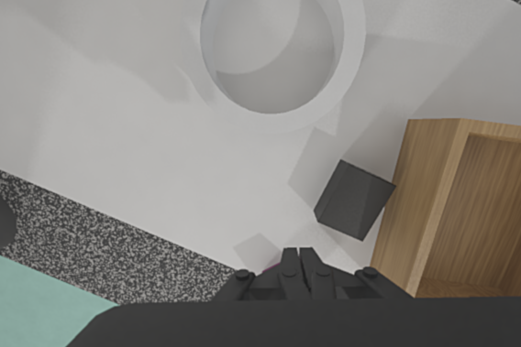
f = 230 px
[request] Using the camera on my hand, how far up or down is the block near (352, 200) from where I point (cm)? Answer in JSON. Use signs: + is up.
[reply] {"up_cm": 1.2}
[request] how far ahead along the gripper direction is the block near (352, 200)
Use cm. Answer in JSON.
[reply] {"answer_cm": 4.9}
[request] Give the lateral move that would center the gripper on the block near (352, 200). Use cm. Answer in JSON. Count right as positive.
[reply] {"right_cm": 3.9}
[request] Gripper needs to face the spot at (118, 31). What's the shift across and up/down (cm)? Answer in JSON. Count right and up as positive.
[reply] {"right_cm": -10.8, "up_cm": 11.6}
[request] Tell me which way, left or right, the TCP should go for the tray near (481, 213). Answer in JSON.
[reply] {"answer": "right"}
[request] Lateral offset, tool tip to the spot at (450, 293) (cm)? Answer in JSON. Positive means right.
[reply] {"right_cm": 11.3}
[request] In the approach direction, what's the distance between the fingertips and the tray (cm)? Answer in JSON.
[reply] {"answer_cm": 6.5}
